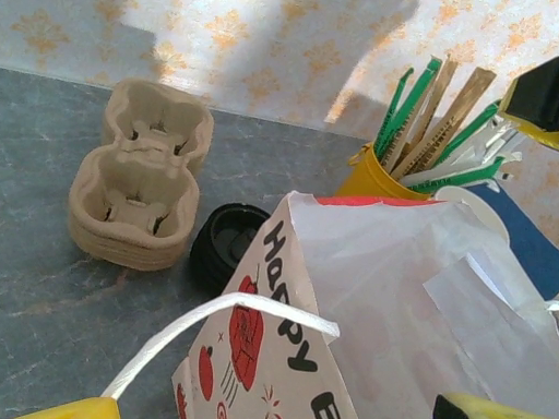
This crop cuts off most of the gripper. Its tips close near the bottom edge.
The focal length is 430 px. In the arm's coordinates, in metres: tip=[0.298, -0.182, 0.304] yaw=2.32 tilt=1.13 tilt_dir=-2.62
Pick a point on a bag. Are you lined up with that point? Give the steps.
Bag: at (285, 390)
Where the gripper would land if lowered straight down: below the image
Offset right in the image ≈ 0.036 m
Offset up in the image ≈ 0.032 m
Image right, in the arm's axes = (cos(yaw), sin(yaw)) = (cos(2.32), sin(2.32)) = (-0.681, 0.732)
Image up, in the arm's axes = (-sin(yaw), cos(yaw)) = (-0.732, -0.681)
Move = offset right × image right + offset up × image up = 0.036 × (-0.681, 0.732) + 0.032 × (-0.732, -0.681) = (-0.048, 0.005) m
Goal = tip + move = (0.298, -0.182) + (-0.048, 0.005) = (0.250, -0.177) m
Length of the move = √((-0.048)² + 0.005²) = 0.048 m
Lined up (within 0.02 m)? 0.048 ≥ 0.02, so no
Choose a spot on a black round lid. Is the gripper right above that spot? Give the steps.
Black round lid: at (232, 239)
Where the gripper would land if lowered straight down: below the image
Offset right in the image ≈ 0.064 m
Offset up in the image ≈ 0.244 m
Image right, in the arm's axes = (cos(yaw), sin(yaw)) = (cos(2.32), sin(2.32)) = (-0.681, 0.732)
Image up, in the arm's axes = (-sin(yaw), cos(yaw)) = (-0.732, -0.681)
Move = offset right × image right + offset up × image up = 0.064 × (-0.681, 0.732) + 0.244 × (-0.732, -0.681) = (-0.222, -0.119) m
Goal = tip + move = (0.298, -0.182) + (-0.222, -0.119) = (0.076, -0.301) m
Length of the move = √((-0.222)² + (-0.119)²) = 0.252 m
Lined up (within 0.02 m)? 0.252 ≥ 0.02, so no
